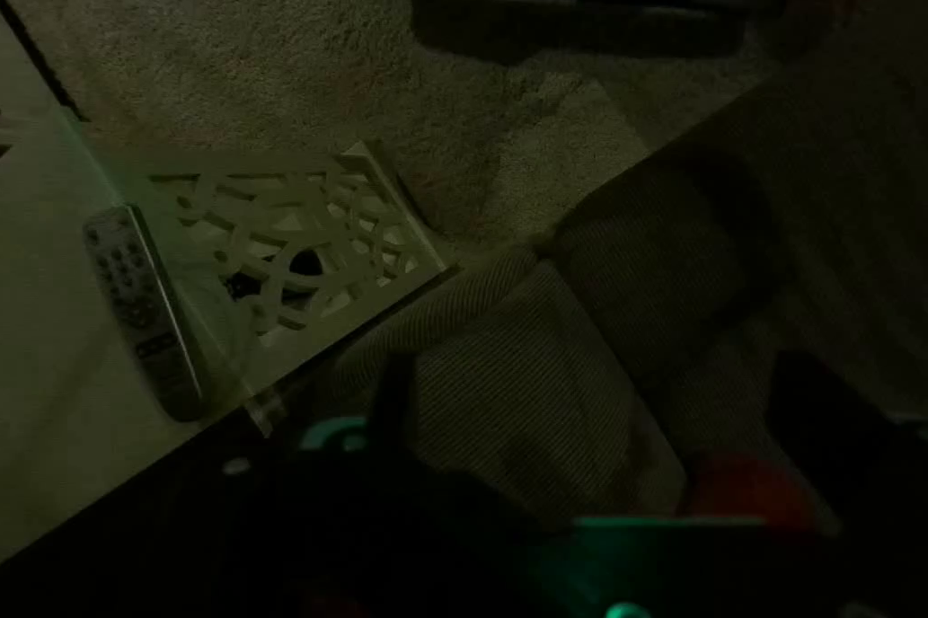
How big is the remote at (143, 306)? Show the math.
Physical size ≈ 16.4 cm
Edges: (104, 211), (190, 420)
Size in pixels = √((190 − 104)² + (420 − 211)²) = 226 px
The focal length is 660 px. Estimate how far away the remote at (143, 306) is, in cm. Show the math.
Distance = focal length × physical size / size in pixels = 660 × 16.4 / 226 = 47.9 cm
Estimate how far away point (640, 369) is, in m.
0.76
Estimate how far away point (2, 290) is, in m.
0.52
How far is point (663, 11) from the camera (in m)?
1.06
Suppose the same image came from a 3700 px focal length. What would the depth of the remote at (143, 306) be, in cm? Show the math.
Distance = focal length × physical size / size in pixels = 3700 × 16.4 / 226 = 268.5 cm
